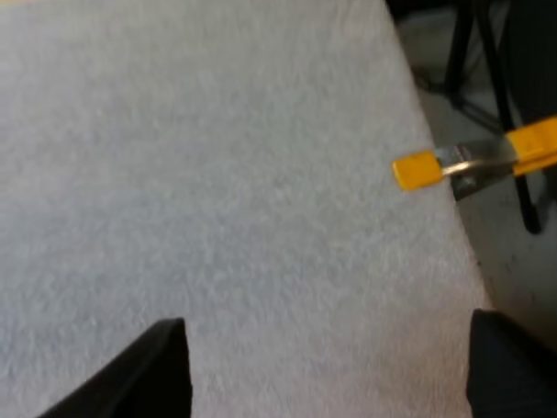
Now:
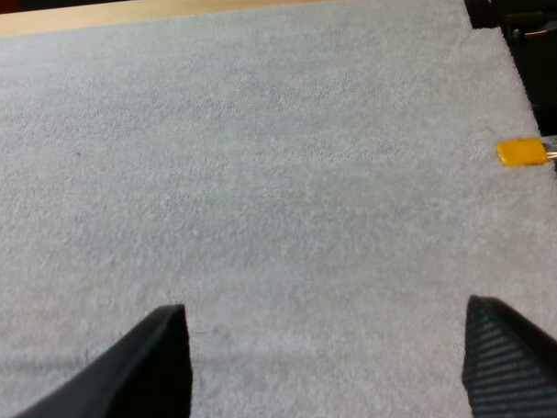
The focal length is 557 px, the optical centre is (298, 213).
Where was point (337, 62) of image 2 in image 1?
[209, 60]
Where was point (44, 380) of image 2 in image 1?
out of view
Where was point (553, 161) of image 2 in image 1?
[449, 177]
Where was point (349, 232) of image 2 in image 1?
[258, 298]
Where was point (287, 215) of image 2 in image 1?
[189, 285]
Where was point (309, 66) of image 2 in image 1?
[178, 69]
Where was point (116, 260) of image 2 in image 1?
[12, 374]
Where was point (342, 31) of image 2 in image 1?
[208, 12]
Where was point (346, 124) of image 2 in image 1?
[233, 152]
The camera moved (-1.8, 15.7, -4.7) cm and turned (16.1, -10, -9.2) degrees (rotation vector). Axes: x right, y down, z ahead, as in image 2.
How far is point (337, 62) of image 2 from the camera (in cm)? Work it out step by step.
Match in image 1: (209, 60)
Lens distortion: small
Corrected for the turn = (209, 60) rotated by (-16.1, 10, 9.2) degrees = (321, 217)
Shift in y = 217 − 62 = 155 px
Pixels from centre = 217 − 213 = 4 px
Depth = (focal length × move down − pixels from centre × move ahead) / shift = (557 × 15.7 − 4 × (-4.7)) / 155 = (8744.9 − (-18.8)) / 155 = 8763.7 / 155 = 56.5 cm
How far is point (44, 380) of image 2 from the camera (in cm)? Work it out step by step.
Match in image 1: out of view, so can't triangulate
Estimated depth ≈ 36.2 cm
